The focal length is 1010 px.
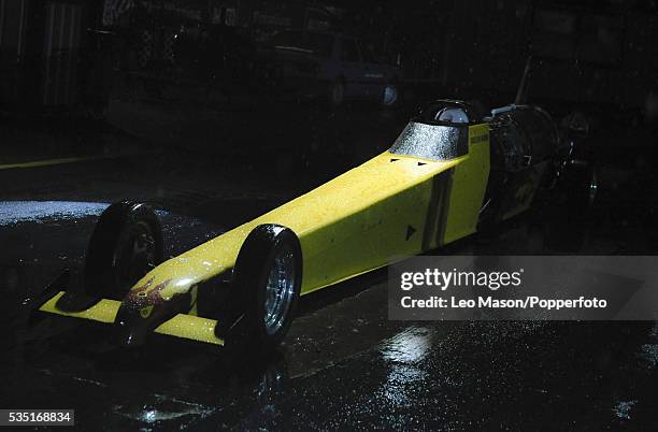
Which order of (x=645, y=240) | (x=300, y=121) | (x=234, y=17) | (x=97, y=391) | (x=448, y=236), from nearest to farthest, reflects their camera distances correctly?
1. (x=97, y=391)
2. (x=448, y=236)
3. (x=645, y=240)
4. (x=300, y=121)
5. (x=234, y=17)

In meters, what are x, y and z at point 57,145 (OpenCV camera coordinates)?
(-3.67, -0.95, 13.66)

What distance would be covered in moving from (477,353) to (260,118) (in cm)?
1326

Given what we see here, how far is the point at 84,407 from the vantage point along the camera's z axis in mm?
5121

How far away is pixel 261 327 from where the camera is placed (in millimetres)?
5836

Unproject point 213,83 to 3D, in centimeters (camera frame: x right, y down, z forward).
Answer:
(-253, -291, 2212)

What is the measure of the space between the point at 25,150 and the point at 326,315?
724 cm

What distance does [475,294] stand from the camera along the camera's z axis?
7945mm

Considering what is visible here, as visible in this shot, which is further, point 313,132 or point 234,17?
point 234,17

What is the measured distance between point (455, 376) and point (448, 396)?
1.17 ft

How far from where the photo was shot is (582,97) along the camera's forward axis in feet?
73.2

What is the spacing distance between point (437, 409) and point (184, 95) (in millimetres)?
17010

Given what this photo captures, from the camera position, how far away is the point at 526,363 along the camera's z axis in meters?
6.40

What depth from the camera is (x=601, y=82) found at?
23.0 metres

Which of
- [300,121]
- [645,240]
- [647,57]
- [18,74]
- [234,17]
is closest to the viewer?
[645,240]

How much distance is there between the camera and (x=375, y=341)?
21.8ft

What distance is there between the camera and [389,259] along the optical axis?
25.4 ft

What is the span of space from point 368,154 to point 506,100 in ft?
11.9

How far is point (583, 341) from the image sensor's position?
697cm

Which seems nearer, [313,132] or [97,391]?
[97,391]

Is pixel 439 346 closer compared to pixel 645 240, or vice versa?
pixel 439 346

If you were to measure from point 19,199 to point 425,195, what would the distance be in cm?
448

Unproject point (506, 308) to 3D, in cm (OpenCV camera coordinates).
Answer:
(135, 70, 764)
